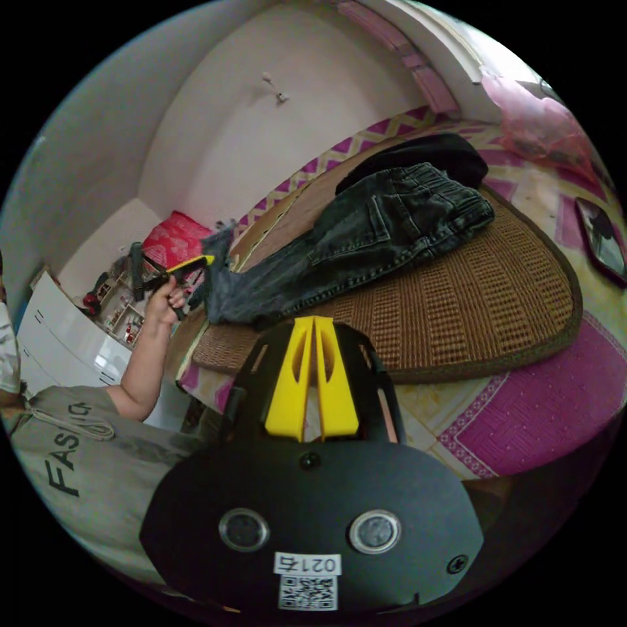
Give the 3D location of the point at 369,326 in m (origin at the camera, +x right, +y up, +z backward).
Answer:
(0.091, -0.015, -0.289)

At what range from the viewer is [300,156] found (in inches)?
63.19

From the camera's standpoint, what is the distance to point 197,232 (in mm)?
2650

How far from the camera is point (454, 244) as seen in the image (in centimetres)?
24.5

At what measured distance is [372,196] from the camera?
0.421 m

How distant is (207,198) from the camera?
2.222 metres

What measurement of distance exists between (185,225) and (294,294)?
339.2cm

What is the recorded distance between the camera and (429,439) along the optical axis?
0.517 feet

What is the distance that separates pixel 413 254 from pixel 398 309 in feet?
0.313

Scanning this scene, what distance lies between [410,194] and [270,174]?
7.387 ft

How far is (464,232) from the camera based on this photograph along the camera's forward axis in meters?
0.233

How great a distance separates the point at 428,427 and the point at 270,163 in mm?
2587

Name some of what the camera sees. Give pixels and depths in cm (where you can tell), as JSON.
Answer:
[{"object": "black garment", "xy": [424, 153]}, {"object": "mat", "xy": [470, 307], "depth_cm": 19.6}, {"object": "jeans", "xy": [366, 235], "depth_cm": 37.7}, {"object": "pink bag", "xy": [541, 124]}]

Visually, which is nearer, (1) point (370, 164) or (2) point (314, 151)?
(1) point (370, 164)

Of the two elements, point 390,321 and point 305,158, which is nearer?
point 390,321

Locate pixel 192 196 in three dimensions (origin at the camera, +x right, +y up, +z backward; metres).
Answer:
(-1.943, 1.931, -2.186)

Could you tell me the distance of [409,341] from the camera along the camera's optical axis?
23.4cm

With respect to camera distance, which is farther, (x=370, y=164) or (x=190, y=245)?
(x=190, y=245)
